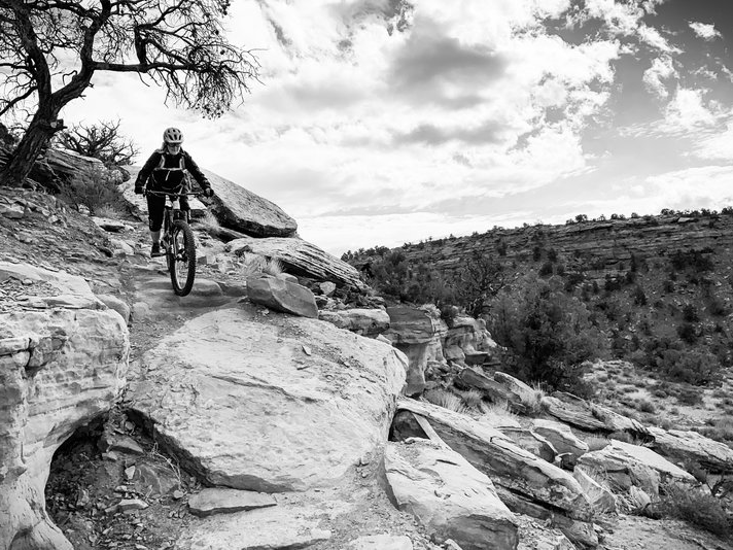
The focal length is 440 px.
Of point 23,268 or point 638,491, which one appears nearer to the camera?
point 23,268

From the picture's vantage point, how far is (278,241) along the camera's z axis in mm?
11942

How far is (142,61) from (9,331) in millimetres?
10938

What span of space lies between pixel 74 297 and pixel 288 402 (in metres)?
2.53

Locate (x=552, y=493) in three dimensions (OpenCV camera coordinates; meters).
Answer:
(2.61, 3.08, 6.17)

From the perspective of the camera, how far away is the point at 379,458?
5.06m

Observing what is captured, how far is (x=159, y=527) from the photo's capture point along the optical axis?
3.54m

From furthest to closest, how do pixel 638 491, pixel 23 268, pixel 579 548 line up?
pixel 638 491 > pixel 579 548 > pixel 23 268

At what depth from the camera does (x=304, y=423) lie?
197 inches

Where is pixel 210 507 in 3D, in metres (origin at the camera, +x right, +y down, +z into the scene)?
(-1.36, 2.02, 3.77)

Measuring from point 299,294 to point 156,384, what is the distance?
3.45m

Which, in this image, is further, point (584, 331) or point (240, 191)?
point (584, 331)

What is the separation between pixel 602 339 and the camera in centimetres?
1903

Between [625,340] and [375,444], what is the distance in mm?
35285

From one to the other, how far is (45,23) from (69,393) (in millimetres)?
10959

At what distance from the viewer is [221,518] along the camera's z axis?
12.2 ft

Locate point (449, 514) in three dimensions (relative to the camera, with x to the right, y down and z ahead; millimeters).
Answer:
(808, 2342, 4273)

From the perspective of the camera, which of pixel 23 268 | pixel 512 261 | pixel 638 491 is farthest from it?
pixel 512 261

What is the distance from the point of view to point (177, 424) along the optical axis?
451 centimetres

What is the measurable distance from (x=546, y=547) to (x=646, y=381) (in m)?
26.8

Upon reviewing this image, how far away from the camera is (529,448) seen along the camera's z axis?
8767 millimetres

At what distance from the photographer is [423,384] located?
36.5ft

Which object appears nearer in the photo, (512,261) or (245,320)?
(245,320)
